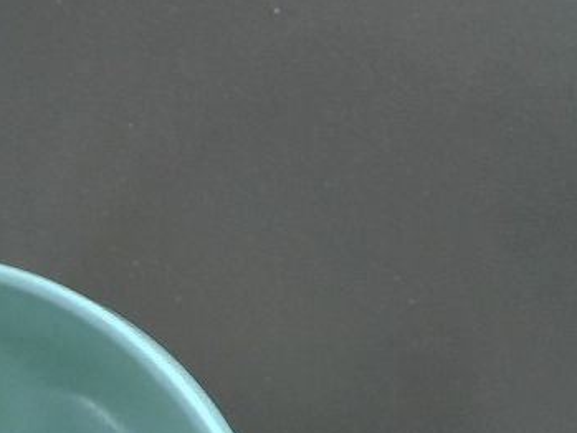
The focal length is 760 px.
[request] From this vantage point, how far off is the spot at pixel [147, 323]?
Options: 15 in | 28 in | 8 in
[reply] 8 in
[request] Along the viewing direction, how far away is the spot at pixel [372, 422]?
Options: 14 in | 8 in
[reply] 8 in
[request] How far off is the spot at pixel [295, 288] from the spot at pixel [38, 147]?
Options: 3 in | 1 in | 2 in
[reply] 3 in
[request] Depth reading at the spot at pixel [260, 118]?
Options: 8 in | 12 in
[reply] 8 in
